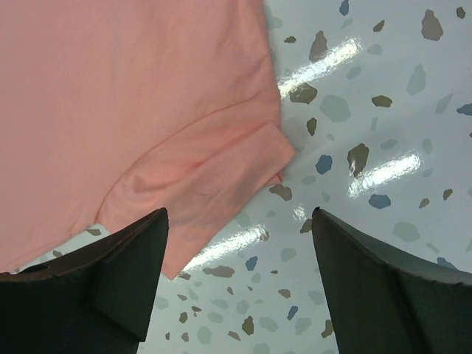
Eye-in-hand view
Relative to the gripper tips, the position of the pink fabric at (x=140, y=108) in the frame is higher.
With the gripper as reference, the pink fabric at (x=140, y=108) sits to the left.
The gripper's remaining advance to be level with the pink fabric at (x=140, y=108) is 13.5 cm.
